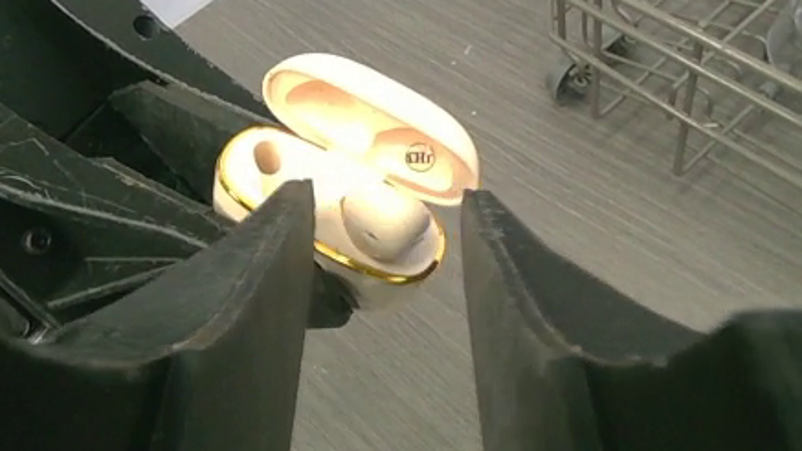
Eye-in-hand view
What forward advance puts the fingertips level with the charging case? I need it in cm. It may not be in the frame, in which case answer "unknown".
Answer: 1.4 centimetres.
